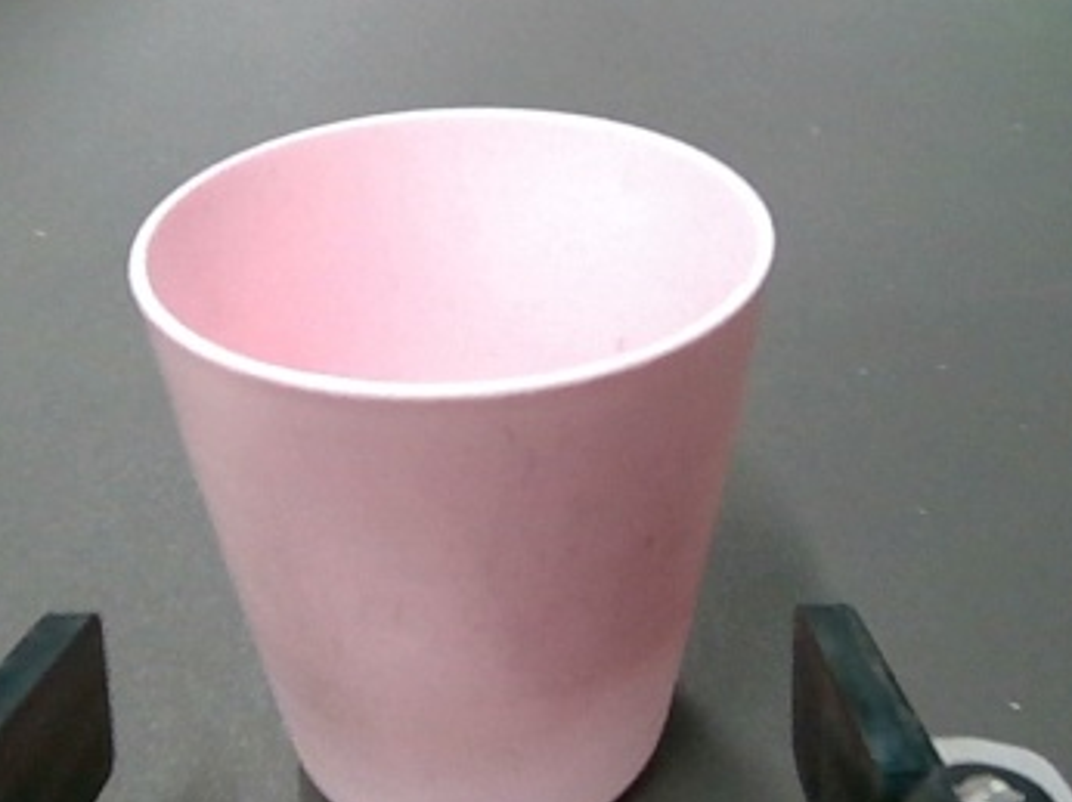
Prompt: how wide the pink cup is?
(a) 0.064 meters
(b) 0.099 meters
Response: a

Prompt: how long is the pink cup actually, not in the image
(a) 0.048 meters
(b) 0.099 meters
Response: b

